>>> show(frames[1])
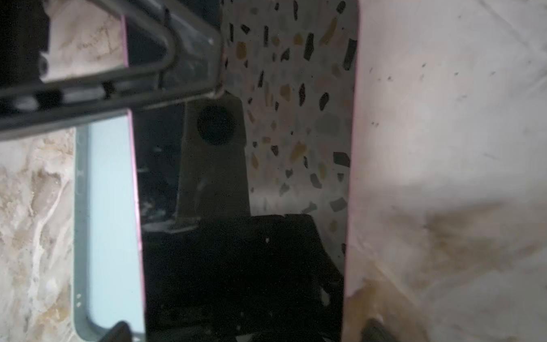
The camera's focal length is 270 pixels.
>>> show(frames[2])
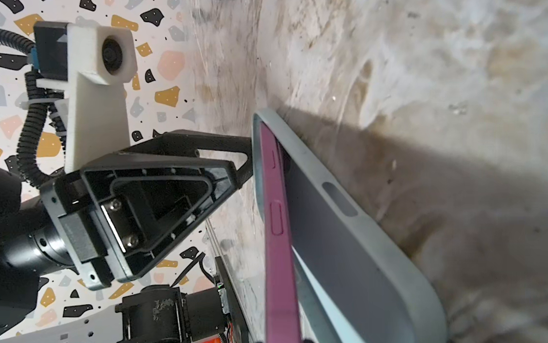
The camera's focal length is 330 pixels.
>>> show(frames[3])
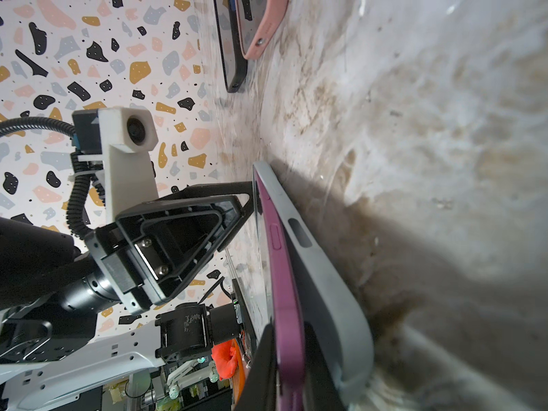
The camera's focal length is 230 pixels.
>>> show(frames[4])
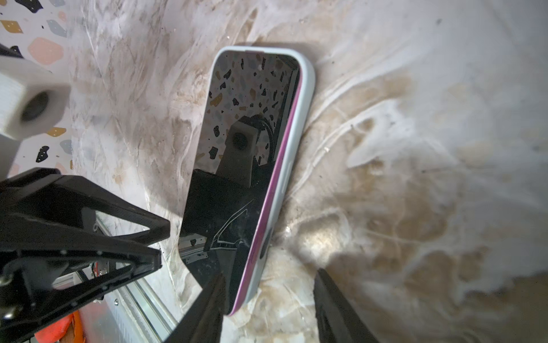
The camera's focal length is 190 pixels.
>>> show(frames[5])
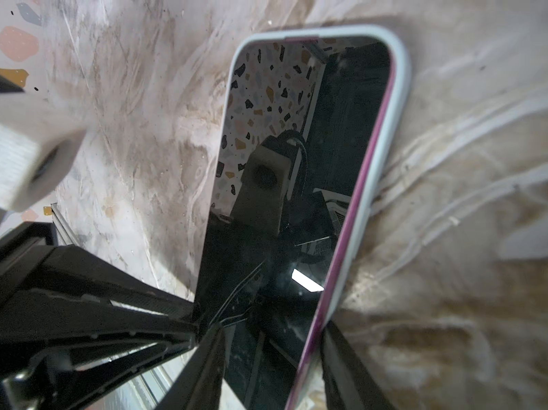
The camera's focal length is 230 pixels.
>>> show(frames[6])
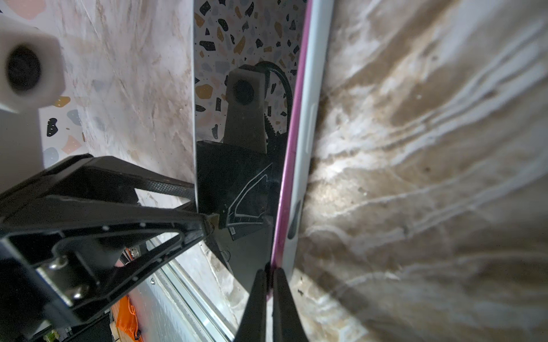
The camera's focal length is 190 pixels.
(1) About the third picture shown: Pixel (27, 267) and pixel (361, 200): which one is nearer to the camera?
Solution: Pixel (361, 200), I think.
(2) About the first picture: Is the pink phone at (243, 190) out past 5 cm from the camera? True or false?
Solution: True.
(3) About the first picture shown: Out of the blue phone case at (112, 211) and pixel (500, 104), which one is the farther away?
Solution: Farther: the blue phone case at (112, 211)
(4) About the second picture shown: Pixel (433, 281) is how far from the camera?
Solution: Looks like 9.0 cm.
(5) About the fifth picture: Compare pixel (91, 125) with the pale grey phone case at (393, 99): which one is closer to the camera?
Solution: The pale grey phone case at (393, 99) is closer.
